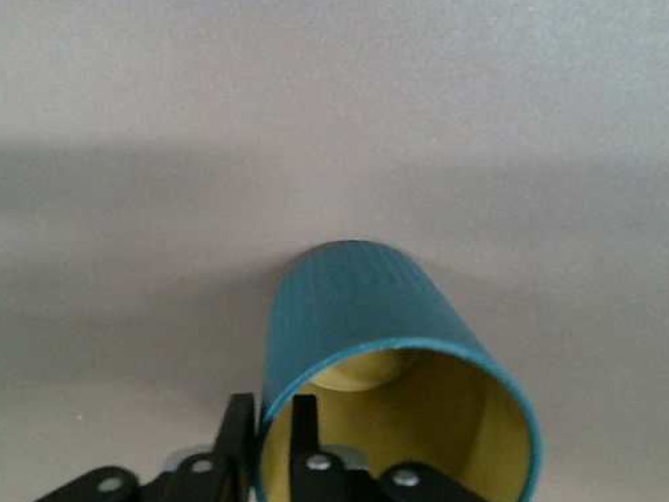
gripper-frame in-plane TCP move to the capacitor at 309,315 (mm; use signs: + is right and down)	Not in the image
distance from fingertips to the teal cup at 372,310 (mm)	48
